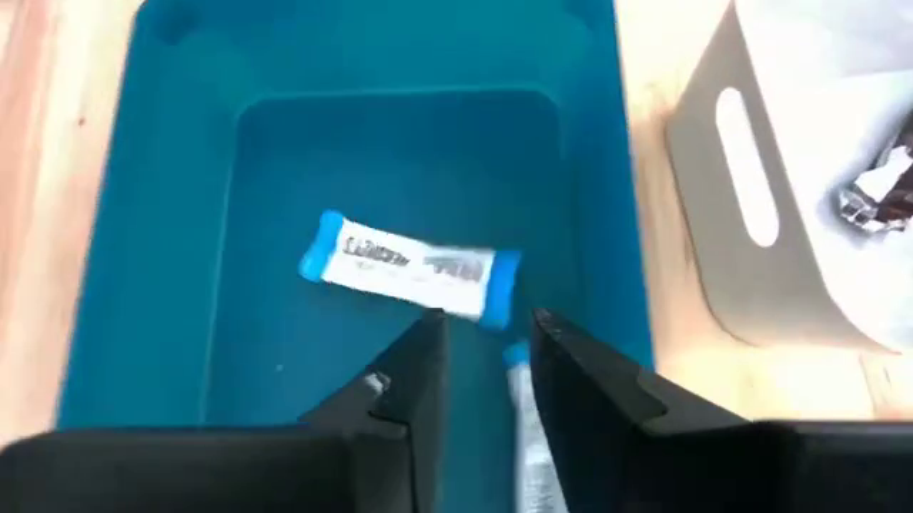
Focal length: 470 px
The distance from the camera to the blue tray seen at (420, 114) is 0.234 m.
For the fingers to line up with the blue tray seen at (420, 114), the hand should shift 0.028 m to the left.
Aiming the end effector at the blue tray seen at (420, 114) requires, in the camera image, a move up.
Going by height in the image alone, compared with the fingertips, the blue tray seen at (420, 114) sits higher.
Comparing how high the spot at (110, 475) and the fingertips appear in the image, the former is lower.
